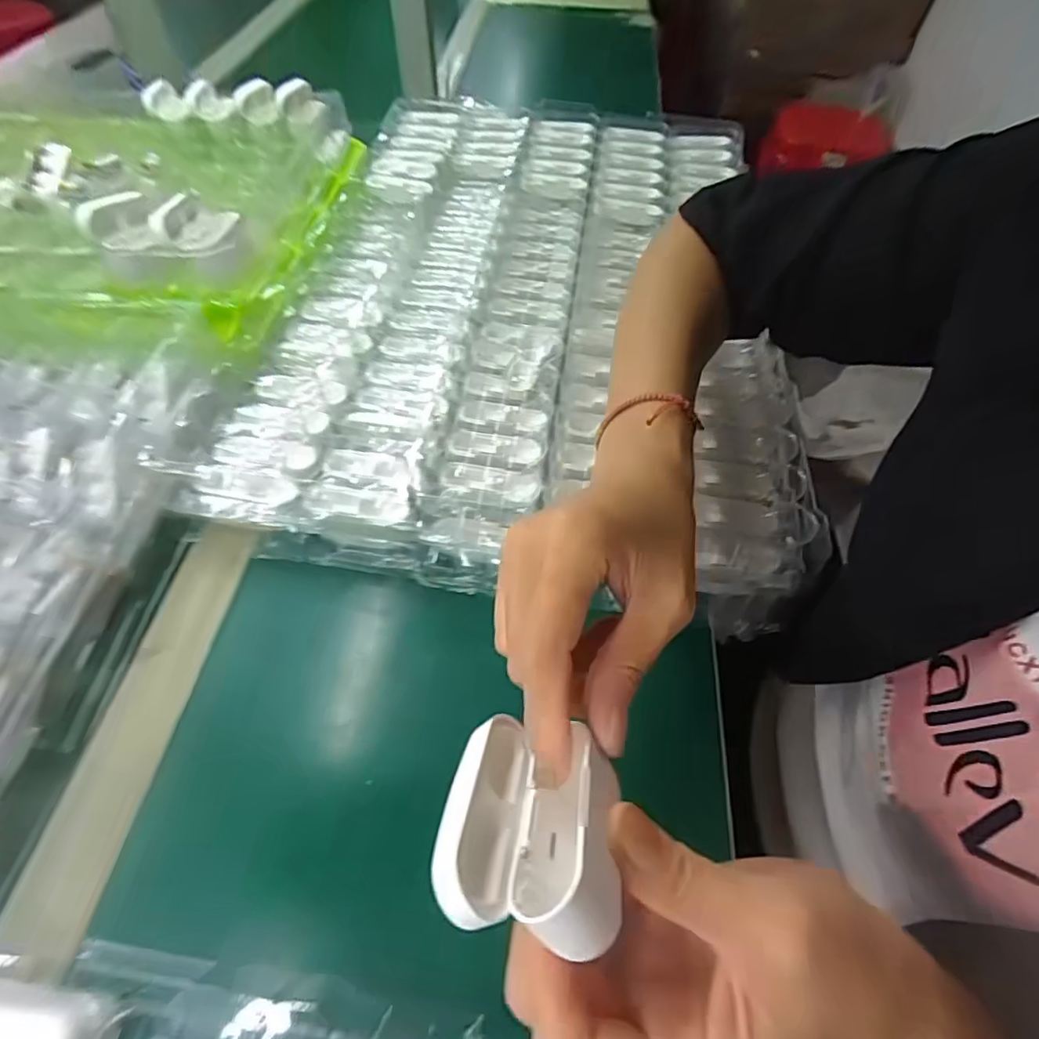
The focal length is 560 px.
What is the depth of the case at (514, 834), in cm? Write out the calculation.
Edges: (573, 721), (573, 954)
True size ≈ 7.0 cm
Apparent size = 954 − 721 = 233 px
Distance from the camera = focal length × true size ÷ apparent size = 560 × 7.0 ÷ 233 = 16.8 cm
